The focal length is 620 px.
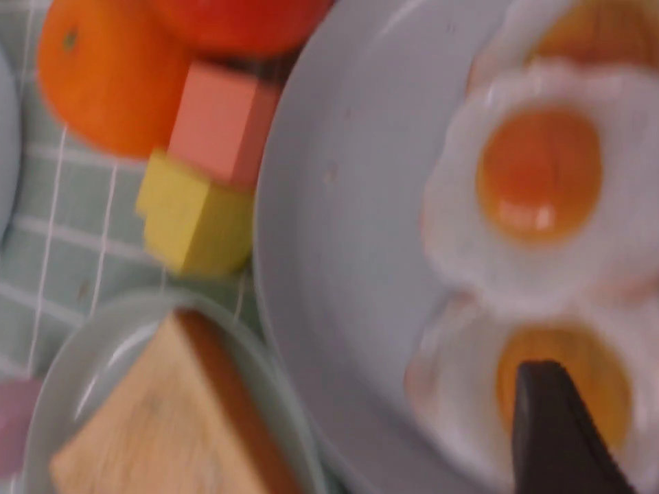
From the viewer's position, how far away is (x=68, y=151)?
367mm

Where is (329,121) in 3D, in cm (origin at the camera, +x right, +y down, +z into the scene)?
(0.0, -4.9, 24.3)

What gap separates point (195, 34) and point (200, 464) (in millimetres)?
161

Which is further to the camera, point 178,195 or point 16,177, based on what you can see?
point 16,177

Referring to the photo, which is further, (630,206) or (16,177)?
(16,177)

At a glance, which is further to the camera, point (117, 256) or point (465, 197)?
point (117, 256)

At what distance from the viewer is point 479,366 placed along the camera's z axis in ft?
0.656

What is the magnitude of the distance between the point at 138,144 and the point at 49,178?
0.147 m

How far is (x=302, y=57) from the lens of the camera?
236 millimetres

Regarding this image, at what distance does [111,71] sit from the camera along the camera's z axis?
24.7cm

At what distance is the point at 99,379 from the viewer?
1.083ft

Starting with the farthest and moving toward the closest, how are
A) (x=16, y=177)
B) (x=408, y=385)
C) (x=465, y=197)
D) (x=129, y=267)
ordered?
(x=16, y=177) > (x=129, y=267) > (x=408, y=385) > (x=465, y=197)

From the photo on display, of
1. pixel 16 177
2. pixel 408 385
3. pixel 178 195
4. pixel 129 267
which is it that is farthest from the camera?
pixel 16 177

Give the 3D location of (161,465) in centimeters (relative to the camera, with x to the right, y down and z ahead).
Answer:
(-6.8, 8.9, 25.9)

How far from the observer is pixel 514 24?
0.195 metres

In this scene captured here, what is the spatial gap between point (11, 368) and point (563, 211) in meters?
0.349

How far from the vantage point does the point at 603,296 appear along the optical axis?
17.4 cm

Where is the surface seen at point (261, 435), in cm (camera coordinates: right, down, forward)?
(-2.7, 7.4, 24.6)

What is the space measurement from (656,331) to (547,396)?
3.62 inches

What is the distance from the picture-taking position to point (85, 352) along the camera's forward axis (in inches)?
12.97

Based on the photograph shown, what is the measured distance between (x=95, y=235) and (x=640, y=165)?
28.1cm

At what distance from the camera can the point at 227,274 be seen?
0.884 ft

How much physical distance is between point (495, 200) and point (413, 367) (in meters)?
0.069
